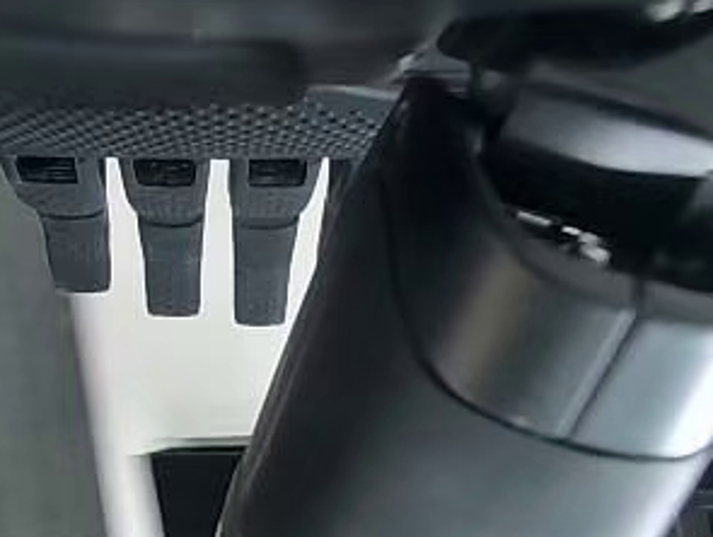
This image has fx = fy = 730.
[request] The spot at (x=588, y=407) is how far from the camera?
[reply] 2.6 in.
[request] how far away is the spot at (x=629, y=390) from the camera in this shot
[reply] 2.6 in.
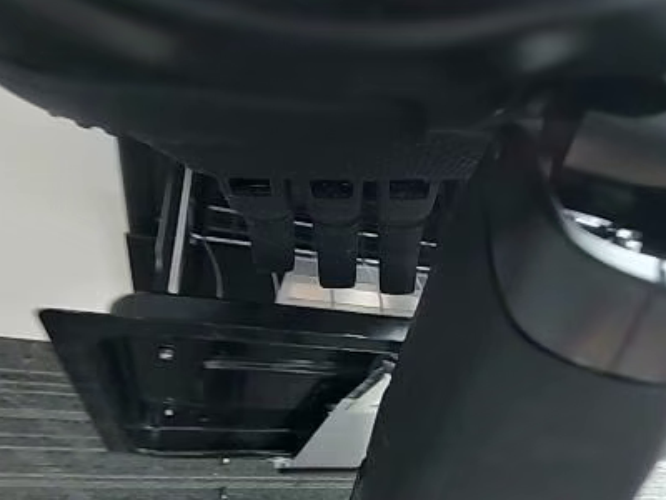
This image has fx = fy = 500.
[request] The spot at (x=17, y=457) is how far from the camera?
[reply] 26.3 in.
[request] how far away is the spot at (x=313, y=157) from the camera in this shot
[reply] 2.8 in.
